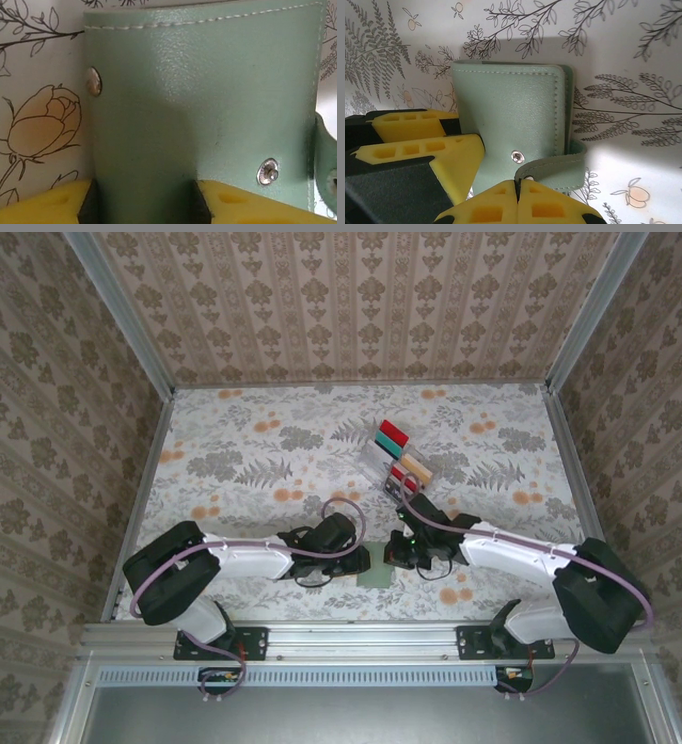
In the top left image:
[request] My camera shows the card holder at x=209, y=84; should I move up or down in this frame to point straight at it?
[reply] To line up on the card holder at x=209, y=84, the camera view shows the gripper should go up.
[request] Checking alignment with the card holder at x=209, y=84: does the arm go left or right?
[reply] The card holder at x=209, y=84 is positioned to the gripper's right.
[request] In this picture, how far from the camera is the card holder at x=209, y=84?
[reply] The distance between the camera and the card holder at x=209, y=84 comes out to 3.4 inches.
